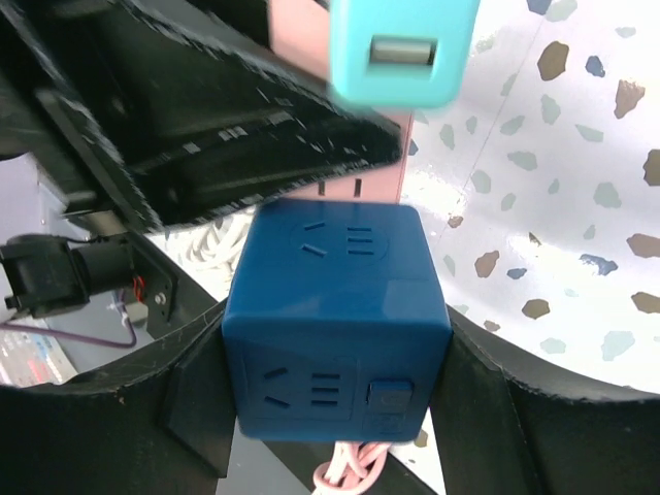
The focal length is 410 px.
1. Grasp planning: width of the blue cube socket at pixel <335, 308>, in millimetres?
56 mm
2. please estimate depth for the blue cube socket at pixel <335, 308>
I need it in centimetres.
10.3 cm
